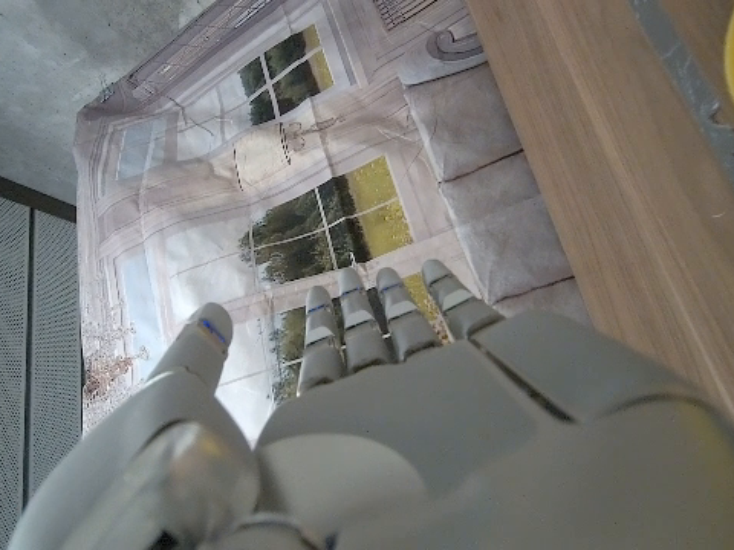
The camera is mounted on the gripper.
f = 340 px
Input: Along the viewing direction, how far away is the wooden table at (638,229) (cm)? Round it. Format: JSON
Output: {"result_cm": 32}
Input: From the camera, how far is point (369,219) (cm)? Round it. Format: JSON
Output: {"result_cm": 54}
Input: In this photo, does point (367,225) lie less than 110 centimetres from the point the shot was taken from? Format: JSON
Output: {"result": true}
Input: Seen from the camera, which is farther off, point (688,191) or point (355,22)? Format: JSON
Output: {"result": "point (355,22)"}
